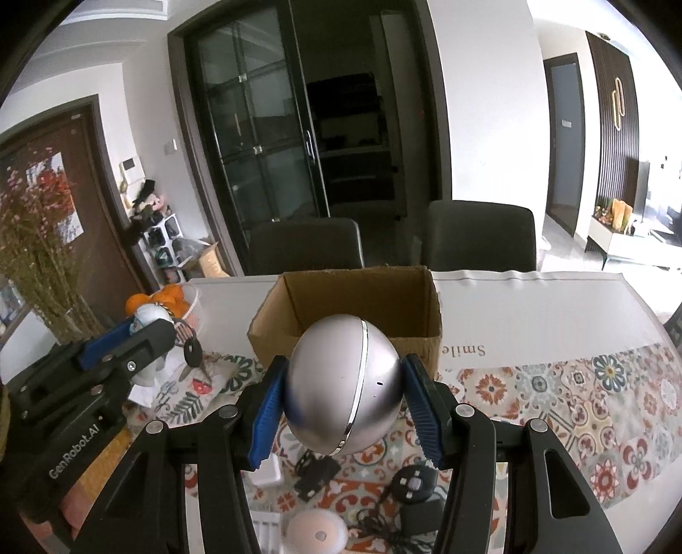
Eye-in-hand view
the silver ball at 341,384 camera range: 95 mm
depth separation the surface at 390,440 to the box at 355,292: 95 mm
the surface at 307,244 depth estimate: 738 mm
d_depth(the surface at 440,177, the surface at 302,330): 759 mm
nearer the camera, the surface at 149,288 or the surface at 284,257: The surface at 284,257
